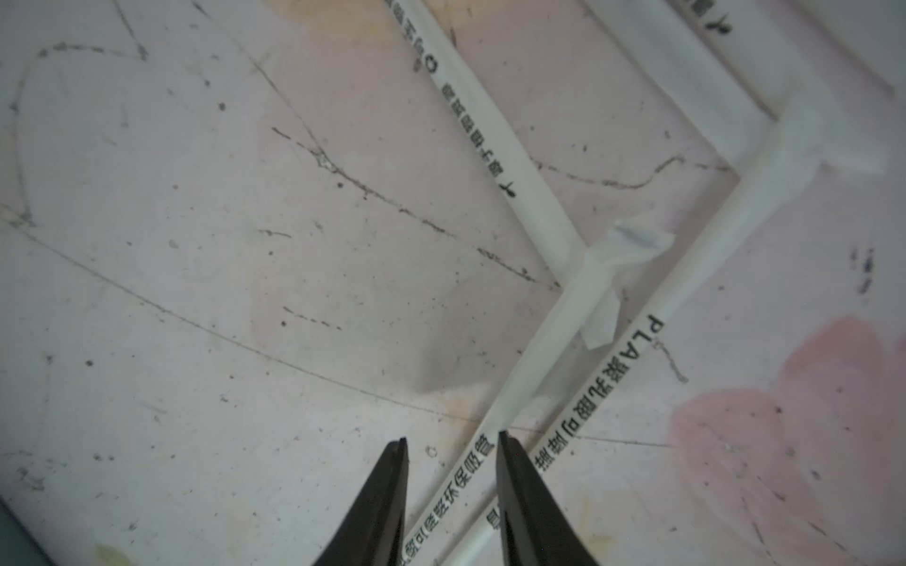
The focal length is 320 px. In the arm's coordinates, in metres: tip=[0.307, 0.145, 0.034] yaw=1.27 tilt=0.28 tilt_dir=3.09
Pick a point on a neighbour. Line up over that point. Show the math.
Neighbour: at (607, 383)
Where the gripper would land: (454, 414)
Gap right in the picture ≈ 0.052 m
Gap up in the picture ≈ 0.015 m
Picture right, in the arm's axes = (cos(yaw), sin(yaw)) = (cos(1.27), sin(1.27)) = (0.296, 0.955)
Picture up, in the arm's axes = (-sin(yaw), cos(yaw)) = (-0.955, 0.296)
Move = gap right * picture right + gap up * picture up = 0.052 * (0.296, 0.955) + 0.015 * (-0.955, 0.296) = (0.001, 0.054) m
Target = tip + move = (0.307, 0.145) + (0.001, 0.054) = (0.308, 0.199) m
Length of the move = sqrt(0.001^2 + 0.054^2) = 0.054 m
Already lined up (within 0.02 m)? 0.054 >= 0.02, so no
